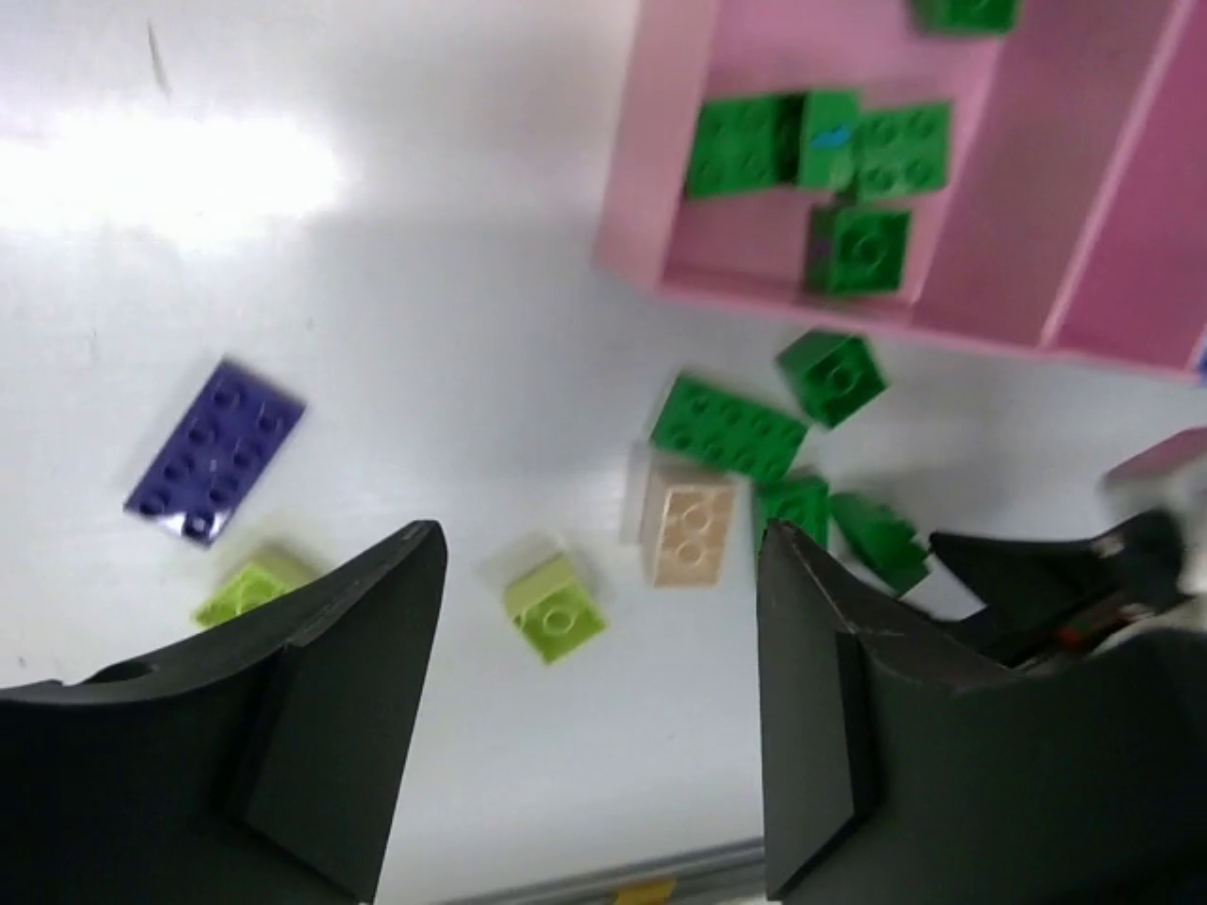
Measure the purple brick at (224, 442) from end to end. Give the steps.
True size ≈ 6.4 cm
Opposite edges: (165, 529), (265, 382)
Size in the image = sqrt((265 - 165)^2 + (529 - 382)^2) = 178 px
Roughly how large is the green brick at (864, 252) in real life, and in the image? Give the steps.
True size ≈ 3.6 cm
Opposite edges: (809, 248), (905, 256)
Size in the image = sqrt((905 - 809)^2 + (256 - 248)^2) = 96 px
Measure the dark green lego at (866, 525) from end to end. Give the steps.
True size ≈ 5.4 cm
Opposite edges: (833, 496), (924, 577)
Size in the image = sqrt((924 - 833)^2 + (577 - 496)^2) = 122 px
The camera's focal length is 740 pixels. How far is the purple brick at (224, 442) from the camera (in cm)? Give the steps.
Depth = focal length * true size / size in the image = 740 * 6.4 / 178 = 26.6 cm
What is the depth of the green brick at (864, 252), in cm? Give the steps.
Depth = focal length * true size / size in the image = 740 * 3.6 / 96 = 27.8 cm
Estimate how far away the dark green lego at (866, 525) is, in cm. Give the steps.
Depth = focal length * true size / size in the image = 740 * 5.4 / 122 = 32.8 cm
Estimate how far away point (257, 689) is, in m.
0.079
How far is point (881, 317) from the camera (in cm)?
25.4
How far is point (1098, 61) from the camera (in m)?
0.245
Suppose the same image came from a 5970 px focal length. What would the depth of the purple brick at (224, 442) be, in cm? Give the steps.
Depth = focal length * true size / size in the image = 5970 * 6.4 / 178 = 214.7 cm
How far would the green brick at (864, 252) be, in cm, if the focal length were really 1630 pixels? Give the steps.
Depth = focal length * true size / size in the image = 1630 * 3.6 / 96 = 61.1 cm
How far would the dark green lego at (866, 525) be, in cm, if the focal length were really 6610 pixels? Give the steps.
Depth = focal length * true size / size in the image = 6610 * 5.4 / 122 = 292.6 cm
